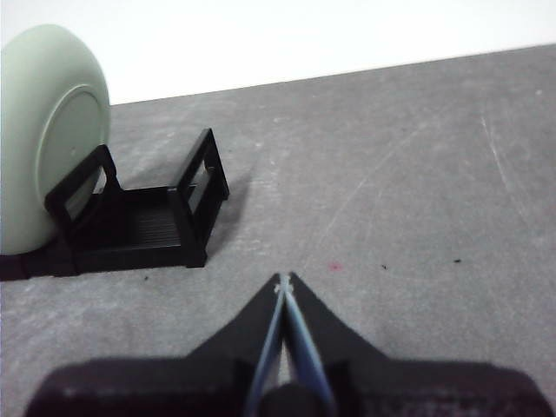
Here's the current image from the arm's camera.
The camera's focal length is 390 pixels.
the surface at (201, 275) depth estimate: 328 mm.
camera range to the green plate at (48, 130): 295 mm.
lens-to-surface at (9, 86) distance: 258 mm.
the surface at (333, 56) minus the surface at (92, 160) depth: 360 mm.
measured depth of the surface at (432, 109): 536 mm.
the surface at (290, 241) z distance from camera: 348 mm.
real distance the green plate at (48, 130) to the surface at (92, 160): 88 mm.
